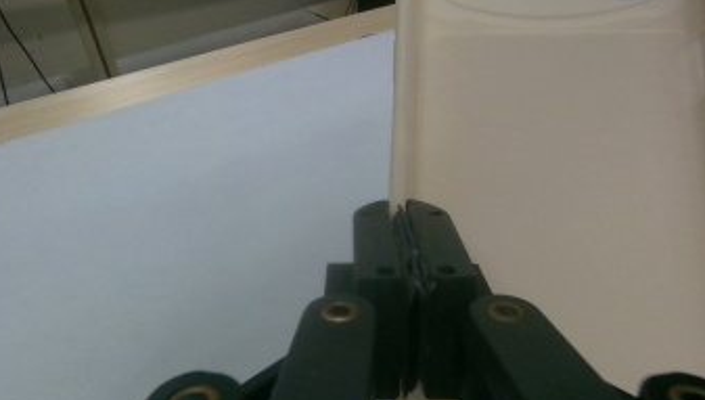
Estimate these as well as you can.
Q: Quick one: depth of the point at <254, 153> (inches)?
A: Maybe 12.0 inches.
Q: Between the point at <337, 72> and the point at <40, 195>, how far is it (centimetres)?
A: About 24.0 centimetres apart.
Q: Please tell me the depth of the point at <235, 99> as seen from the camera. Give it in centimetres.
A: The depth is 35.7 centimetres.
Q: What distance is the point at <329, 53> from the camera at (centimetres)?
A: About 42.3 centimetres from the camera.
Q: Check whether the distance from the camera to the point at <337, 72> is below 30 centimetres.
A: No
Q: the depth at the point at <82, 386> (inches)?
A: About 7.2 inches.
